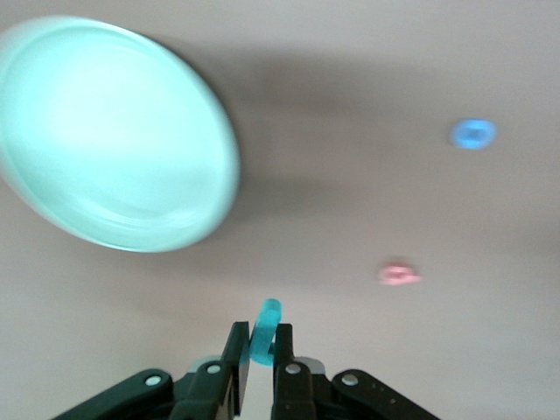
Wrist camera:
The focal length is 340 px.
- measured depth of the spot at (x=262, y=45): 257 millimetres
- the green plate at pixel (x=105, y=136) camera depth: 291 millimetres
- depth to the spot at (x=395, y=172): 306 millimetres
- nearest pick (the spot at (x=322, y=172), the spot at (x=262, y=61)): the spot at (x=262, y=61)
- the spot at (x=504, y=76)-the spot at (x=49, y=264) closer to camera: the spot at (x=504, y=76)
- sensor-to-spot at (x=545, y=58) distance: 254 millimetres
